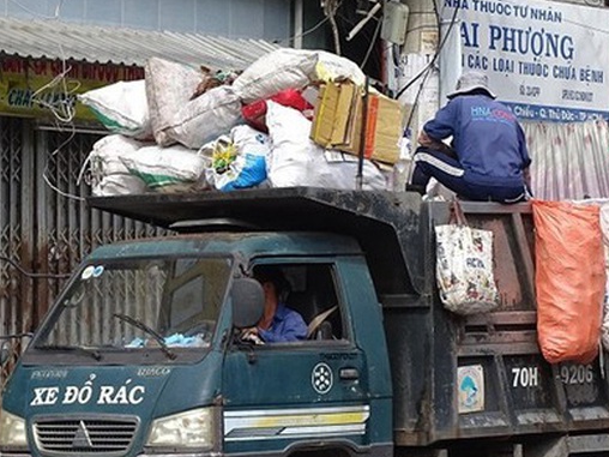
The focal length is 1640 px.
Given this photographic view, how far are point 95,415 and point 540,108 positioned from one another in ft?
30.8

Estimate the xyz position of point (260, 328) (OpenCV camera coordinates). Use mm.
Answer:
(-215, 490, 8094)

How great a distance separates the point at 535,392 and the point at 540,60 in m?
7.68

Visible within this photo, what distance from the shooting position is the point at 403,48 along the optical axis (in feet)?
43.2

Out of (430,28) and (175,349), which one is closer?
(175,349)

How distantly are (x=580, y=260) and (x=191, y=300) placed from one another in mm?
2316

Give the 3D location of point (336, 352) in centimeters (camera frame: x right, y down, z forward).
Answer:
(16, 61, 819)

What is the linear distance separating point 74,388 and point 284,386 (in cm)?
101

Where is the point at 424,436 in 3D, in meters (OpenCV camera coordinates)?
(0.62, 1.07, 8.50)

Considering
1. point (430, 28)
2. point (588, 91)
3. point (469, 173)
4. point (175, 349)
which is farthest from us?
point (588, 91)

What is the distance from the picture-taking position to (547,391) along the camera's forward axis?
9.23 m

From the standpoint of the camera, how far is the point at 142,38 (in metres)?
12.7

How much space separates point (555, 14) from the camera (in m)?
16.5

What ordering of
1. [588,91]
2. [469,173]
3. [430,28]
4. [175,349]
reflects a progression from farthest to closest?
[588,91] → [430,28] → [469,173] → [175,349]

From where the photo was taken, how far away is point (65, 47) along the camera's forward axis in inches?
461

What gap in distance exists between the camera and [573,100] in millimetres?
16754

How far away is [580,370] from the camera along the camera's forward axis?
30.8ft

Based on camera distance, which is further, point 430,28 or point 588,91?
point 588,91

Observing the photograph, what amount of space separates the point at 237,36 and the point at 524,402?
232 inches

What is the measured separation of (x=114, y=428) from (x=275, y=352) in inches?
33.9

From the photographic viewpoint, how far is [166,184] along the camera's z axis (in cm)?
902

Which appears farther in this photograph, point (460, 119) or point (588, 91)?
point (588, 91)

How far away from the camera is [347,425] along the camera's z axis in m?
8.15
